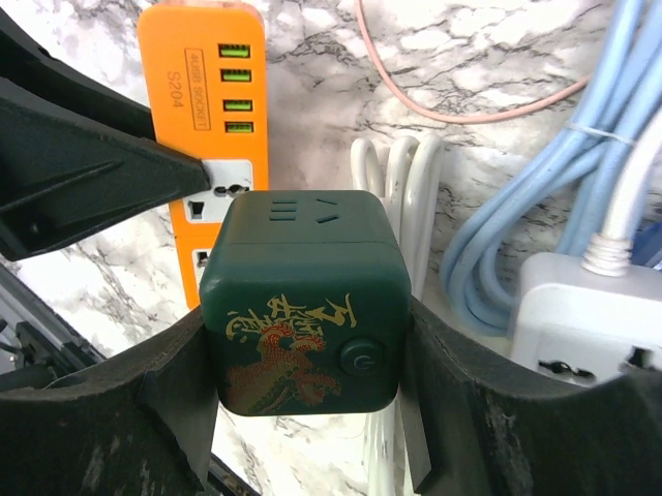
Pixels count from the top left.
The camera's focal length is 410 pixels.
<question>please estimate depth for point (x=48, y=310)
(Unit: mm) Answer in JSON.</question>
<answer>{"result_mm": 453}</answer>
<question>Which of point (x=403, y=311) and point (x=222, y=203) is at the greater distance from the camera? Answer in JSON.</question>
<answer>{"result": "point (x=222, y=203)"}</answer>
<question>Point (x=366, y=87) to point (x=222, y=203), how far in mm? Answer in JSON.</question>
<answer>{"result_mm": 97}</answer>
